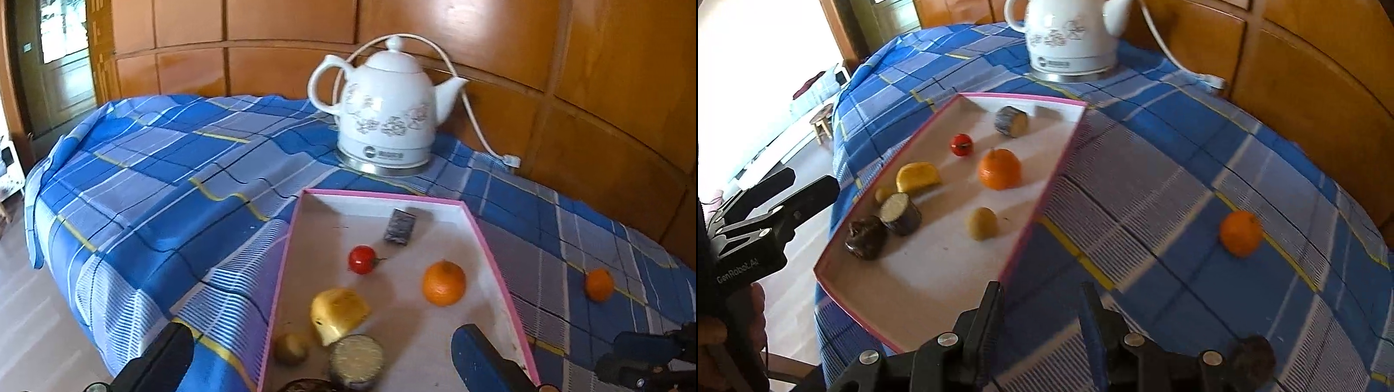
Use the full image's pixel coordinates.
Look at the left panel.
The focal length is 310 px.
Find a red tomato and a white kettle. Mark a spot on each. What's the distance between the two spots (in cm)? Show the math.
Red tomato: at (363, 259), depth ≈ 26.8 cm
White kettle: at (383, 116), depth ≈ 38.9 cm
Difference across the image ≈ 18.4 cm
Depth difference = 38.9 - 26.8 = 12.1 cm
Distance = √(difference across the image² + depth difference²) = √(18.4² + 12.1²) = 22.0 cm
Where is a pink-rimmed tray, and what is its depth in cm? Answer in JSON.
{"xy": [500, 280], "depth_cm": 24.0}
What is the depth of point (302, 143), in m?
0.499
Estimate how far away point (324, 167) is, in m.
0.445
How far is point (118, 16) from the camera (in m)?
0.840
